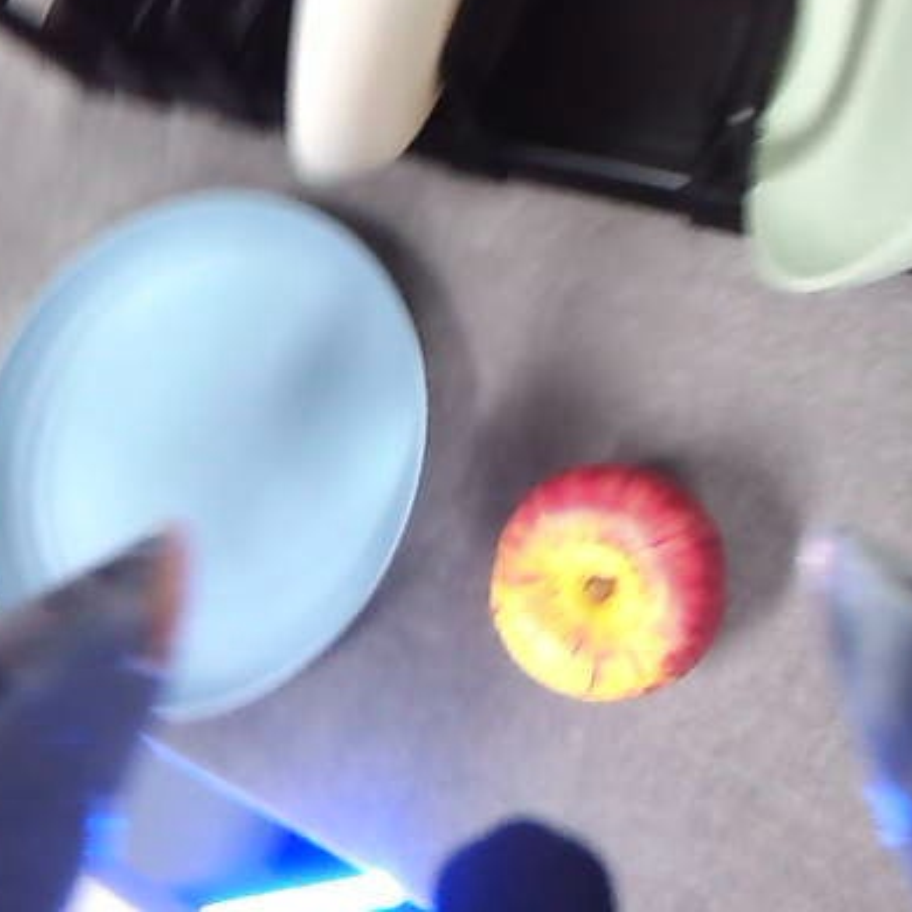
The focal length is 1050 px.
**Are the gripper fingertips closer than 8cm to the apple at pixel (611, 583)? Return a boolean.**
False

**Where does the blue plate at pixel (216, 375) sit laterally compared with the fingertips in centimetres? Use a full sentence.**
The left/right gap between the gripper fingers and the blue plate at pixel (216, 375) measures 11.7cm left.

**How far ahead of the fingertips, along the gripper's axis, is the blue plate at pixel (216, 375) in centimetres? Use a full sentence.**
Moving straight along its axis, the tool tip reaches the level of the blue plate at pixel (216, 375) after 27.9cm.

